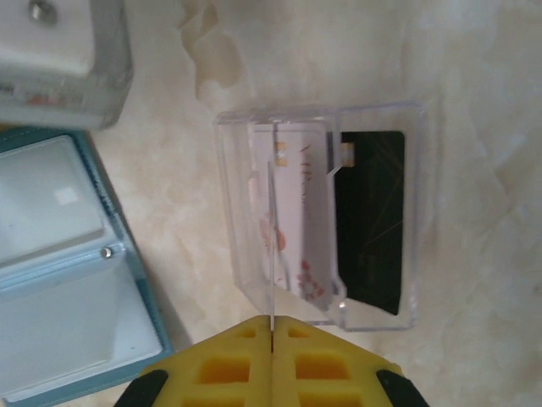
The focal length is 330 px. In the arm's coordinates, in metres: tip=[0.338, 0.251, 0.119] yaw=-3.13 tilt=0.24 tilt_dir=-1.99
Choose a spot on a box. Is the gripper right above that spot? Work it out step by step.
Box: pixel (406, 114)
Going straight down, the gripper lands at: (252, 223)
Gap right in the image ≈ 0.090 m
Gap up in the image ≈ 0.063 m
Image right, in the arm's axes = (cos(yaw), sin(yaw)) = (cos(-3.13), sin(-3.13)) = (-1.000, -0.012)
Image up, in the arm's axes = (-sin(yaw), cos(yaw)) = (0.012, -1.000)
Move = gap right * image right + gap up * image up = 0.090 * (-1.000, -0.012) + 0.063 * (0.012, -1.000) = (-0.089, -0.064) m
Target = tip + move = (0.338, 0.251) + (-0.089, -0.064) = (0.249, 0.187) m
Length of the move = sqrt((-0.089)^2 + (-0.064)^2) = 0.110 m
Lined up (within 0.02 m)? 0.110 >= 0.02, so no
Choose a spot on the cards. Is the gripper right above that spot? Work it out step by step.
Cards: pixel (305, 220)
Going straight down, the gripper lands at: (252, 223)
Gap right in the image ≈ 0.022 m
Gap up in the image ≈ 0.015 m
Image right, in the arm's axes = (cos(yaw), sin(yaw)) = (cos(-3.13), sin(-3.13)) = (-1.000, -0.012)
Image up, in the arm's axes = (-sin(yaw), cos(yaw)) = (0.012, -1.000)
Move = gap right * image right + gap up * image up = 0.022 * (-1.000, -0.012) + 0.015 * (0.012, -1.000) = (-0.022, -0.015) m
Target = tip + move = (0.338, 0.251) + (-0.022, -0.015) = (0.316, 0.236) m
Length of the move = sqrt((-0.022)^2 + (-0.015)^2) = 0.027 m
Lined up (within 0.02 m)? 0.027 >= 0.02, so no
